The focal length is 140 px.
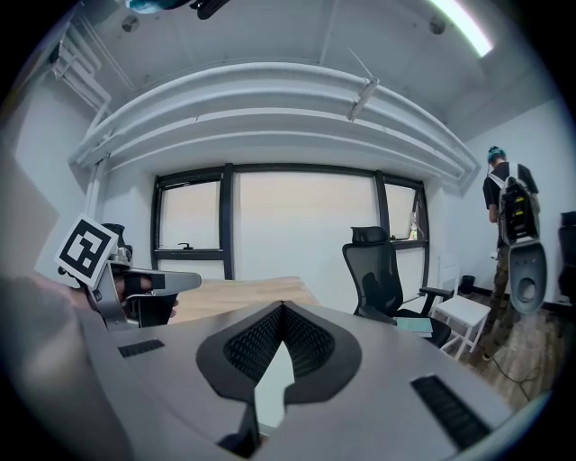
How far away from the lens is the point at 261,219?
1.211 metres

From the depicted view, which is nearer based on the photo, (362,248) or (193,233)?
(362,248)

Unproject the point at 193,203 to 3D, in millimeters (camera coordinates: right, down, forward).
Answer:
(-879, -269, 1134)

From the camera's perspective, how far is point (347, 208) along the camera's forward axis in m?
1.279

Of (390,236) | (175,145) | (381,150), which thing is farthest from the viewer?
(390,236)

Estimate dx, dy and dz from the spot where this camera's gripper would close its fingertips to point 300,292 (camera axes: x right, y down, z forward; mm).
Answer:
(76, 242, 536)

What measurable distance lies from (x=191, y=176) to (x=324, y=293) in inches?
67.18

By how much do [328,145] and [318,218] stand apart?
640 mm

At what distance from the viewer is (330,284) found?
123.2 centimetres

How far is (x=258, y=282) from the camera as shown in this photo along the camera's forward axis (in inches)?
32.25

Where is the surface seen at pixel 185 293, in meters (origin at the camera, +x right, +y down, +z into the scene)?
(-0.527, 0.319, 0.590)

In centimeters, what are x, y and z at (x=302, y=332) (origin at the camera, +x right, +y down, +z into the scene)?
(1.1, 6.8, 8.0)

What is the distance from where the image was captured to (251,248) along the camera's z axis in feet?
3.921

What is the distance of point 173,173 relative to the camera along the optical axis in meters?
1.104

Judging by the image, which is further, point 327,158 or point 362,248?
point 327,158

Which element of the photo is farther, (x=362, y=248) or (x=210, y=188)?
(x=210, y=188)

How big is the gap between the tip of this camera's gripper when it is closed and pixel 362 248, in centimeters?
98.5

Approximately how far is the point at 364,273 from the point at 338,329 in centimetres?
95.9

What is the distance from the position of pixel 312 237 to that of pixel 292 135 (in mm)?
888

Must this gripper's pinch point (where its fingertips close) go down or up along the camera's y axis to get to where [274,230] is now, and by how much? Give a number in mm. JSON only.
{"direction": "up", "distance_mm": 74}

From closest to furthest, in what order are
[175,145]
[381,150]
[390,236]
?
[175,145] < [381,150] < [390,236]

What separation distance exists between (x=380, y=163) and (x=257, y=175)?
1.207m

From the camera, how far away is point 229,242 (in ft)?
3.640

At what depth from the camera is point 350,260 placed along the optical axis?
0.883 metres

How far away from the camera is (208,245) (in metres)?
1.149

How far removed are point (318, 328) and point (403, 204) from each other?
198.7 cm

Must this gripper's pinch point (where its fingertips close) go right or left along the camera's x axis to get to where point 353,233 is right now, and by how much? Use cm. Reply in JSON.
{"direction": "right", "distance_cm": 50.1}
